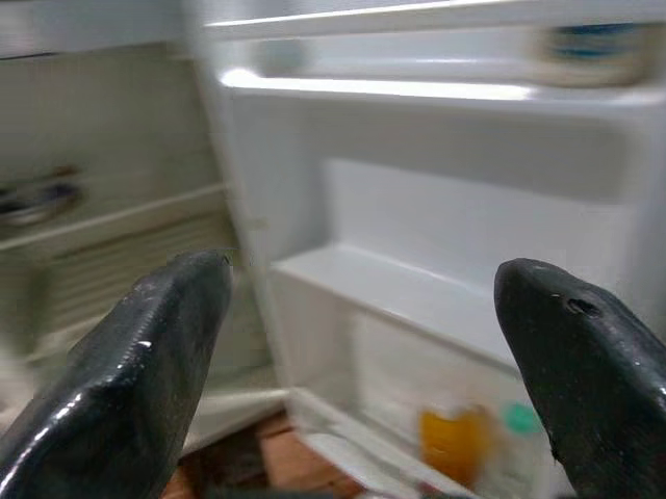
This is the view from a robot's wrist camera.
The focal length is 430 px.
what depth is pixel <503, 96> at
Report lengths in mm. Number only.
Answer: 227
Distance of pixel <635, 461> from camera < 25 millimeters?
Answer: nope
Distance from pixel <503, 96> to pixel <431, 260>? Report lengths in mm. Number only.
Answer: 190
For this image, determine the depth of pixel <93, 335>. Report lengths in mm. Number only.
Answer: 67
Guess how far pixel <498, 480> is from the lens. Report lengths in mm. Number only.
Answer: 455
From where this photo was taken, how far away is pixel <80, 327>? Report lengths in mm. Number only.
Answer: 674
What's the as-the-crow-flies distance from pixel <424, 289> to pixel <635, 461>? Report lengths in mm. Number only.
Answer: 337
